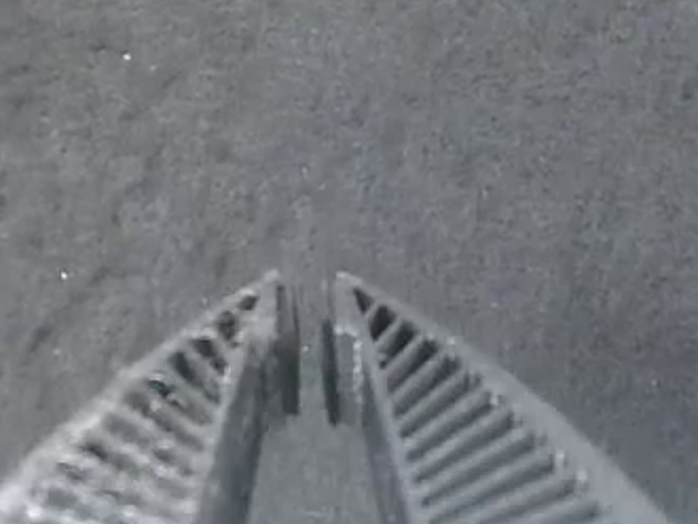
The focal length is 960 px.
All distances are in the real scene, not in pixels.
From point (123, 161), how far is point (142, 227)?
0.054 ft

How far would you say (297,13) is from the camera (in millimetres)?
217

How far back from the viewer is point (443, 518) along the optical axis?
3.86 inches

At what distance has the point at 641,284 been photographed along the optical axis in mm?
188

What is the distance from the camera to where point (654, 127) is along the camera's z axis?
0.200 meters

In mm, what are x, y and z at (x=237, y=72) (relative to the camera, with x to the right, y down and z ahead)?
(-25, -42, 212)

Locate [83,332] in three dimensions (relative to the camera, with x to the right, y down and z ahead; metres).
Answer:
(-0.052, 0.014, 0.193)

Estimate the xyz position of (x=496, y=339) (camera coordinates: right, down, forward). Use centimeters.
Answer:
(2.8, 1.5, 18.6)

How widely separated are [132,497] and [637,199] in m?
0.130

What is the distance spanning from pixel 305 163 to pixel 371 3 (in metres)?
0.043

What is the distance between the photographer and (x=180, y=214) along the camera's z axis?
20.0 cm

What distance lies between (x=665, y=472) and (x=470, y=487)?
0.089 m

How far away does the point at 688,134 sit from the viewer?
199 mm

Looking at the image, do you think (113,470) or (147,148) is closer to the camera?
(113,470)

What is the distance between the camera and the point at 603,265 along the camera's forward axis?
7.49 inches

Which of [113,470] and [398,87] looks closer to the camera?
[113,470]

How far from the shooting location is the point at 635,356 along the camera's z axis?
184mm

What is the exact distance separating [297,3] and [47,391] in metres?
0.100

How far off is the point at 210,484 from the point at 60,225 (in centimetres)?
11.3

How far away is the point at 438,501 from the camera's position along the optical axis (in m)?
0.100

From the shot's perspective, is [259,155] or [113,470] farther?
[259,155]
